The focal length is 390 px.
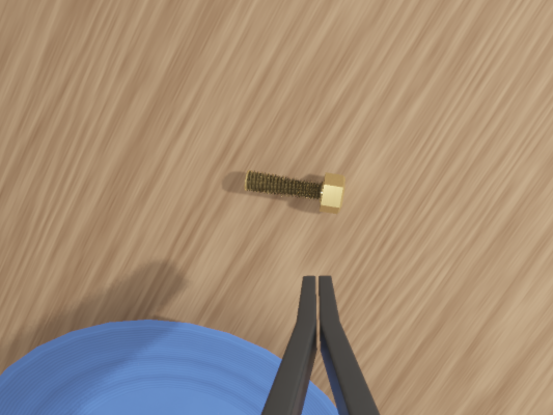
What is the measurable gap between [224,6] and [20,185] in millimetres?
153

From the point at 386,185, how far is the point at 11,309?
23.7 cm

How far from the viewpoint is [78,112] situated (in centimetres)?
22.5

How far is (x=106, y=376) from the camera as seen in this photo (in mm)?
245

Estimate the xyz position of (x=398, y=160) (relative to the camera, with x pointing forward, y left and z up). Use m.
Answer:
(0.211, -0.069, 0.026)

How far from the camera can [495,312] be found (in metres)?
0.22

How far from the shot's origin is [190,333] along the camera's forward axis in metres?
0.22

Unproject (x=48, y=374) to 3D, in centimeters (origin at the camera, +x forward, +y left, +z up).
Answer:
(24.0, 13.1, -9.6)

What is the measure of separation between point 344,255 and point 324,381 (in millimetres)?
83

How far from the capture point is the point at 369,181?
21.5 centimetres

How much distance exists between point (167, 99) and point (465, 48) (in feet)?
0.53

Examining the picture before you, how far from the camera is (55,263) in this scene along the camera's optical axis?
244mm

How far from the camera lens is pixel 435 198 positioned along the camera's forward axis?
0.21 metres

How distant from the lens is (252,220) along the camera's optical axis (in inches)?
8.92
